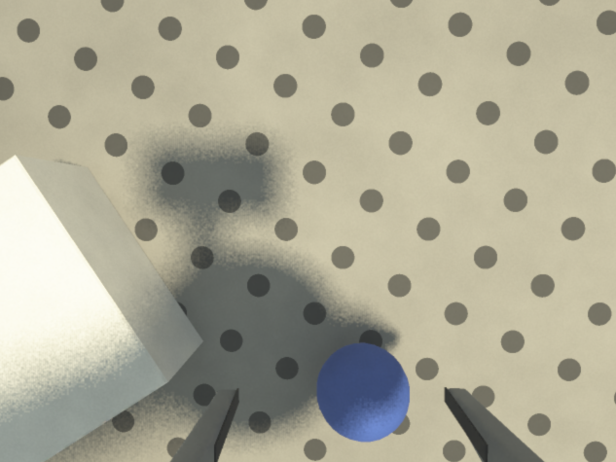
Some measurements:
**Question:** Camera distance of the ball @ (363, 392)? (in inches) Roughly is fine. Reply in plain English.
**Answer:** Seen from the camera, the ball @ (363, 392) lies at a depth of 7 inches.

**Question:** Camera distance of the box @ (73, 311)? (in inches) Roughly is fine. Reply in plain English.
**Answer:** Seen from the camera, the box @ (73, 311) lies at a depth of 6 inches.

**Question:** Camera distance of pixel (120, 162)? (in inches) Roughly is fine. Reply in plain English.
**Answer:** Seen from the camera, pixel (120, 162) lies at a depth of 8 inches.

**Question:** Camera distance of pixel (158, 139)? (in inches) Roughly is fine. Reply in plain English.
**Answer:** Seen from the camera, pixel (158, 139) lies at a depth of 8 inches.

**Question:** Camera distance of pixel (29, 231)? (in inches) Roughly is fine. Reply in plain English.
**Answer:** Seen from the camera, pixel (29, 231) lies at a depth of 6 inches.

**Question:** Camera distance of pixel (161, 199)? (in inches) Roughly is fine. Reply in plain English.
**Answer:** Seen from the camera, pixel (161, 199) lies at a depth of 8 inches.

